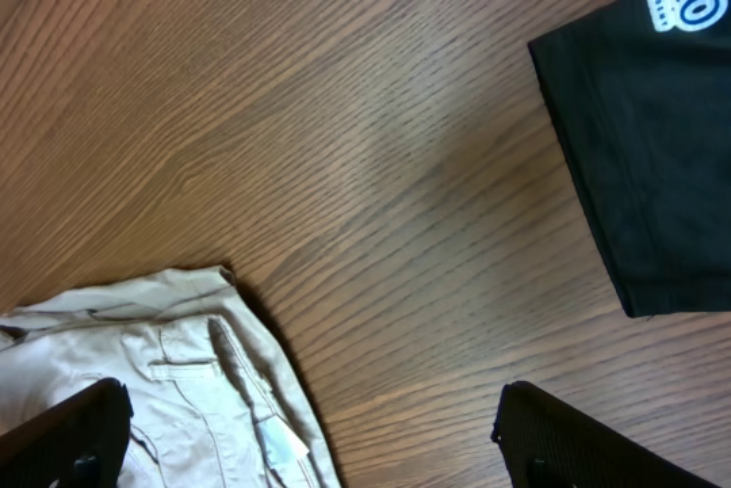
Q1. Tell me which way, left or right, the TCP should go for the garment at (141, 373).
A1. left

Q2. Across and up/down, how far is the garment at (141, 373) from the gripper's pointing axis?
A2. left: 129 mm and down: 154 mm

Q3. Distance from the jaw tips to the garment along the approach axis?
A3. 184 mm

